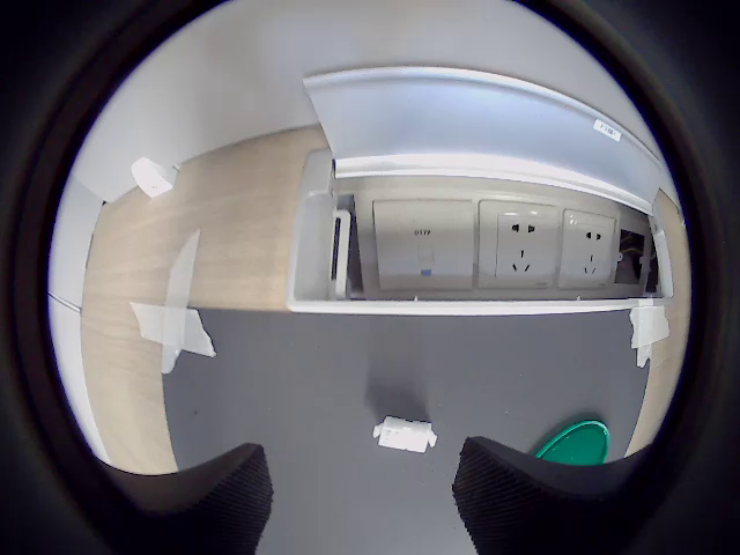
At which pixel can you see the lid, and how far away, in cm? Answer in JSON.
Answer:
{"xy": [572, 442], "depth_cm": 13.1}

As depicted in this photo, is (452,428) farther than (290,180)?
No

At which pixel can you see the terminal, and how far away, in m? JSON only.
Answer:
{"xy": [405, 434], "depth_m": 0.138}

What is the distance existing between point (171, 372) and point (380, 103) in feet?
0.759

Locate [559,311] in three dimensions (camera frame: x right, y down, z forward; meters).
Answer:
(0.106, 0.014, 0.157)

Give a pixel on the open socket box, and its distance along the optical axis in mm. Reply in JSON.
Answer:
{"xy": [486, 248], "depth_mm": 272}

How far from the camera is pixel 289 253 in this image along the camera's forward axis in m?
0.192

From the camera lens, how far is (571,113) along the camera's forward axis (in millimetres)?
120

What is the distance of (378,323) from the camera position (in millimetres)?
173

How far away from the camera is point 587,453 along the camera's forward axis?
0.125 m

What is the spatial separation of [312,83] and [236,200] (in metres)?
0.108

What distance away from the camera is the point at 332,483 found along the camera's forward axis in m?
0.154

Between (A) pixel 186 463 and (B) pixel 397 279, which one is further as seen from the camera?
(B) pixel 397 279

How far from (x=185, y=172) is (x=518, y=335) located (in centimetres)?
29.6

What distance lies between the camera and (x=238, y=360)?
0.593 ft

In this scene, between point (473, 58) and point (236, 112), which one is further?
point (236, 112)

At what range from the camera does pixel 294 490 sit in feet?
0.510

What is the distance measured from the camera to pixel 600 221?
240mm

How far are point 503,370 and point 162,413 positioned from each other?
25.2cm

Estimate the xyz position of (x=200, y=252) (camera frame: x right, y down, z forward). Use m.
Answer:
(-0.126, -0.025, 0.205)
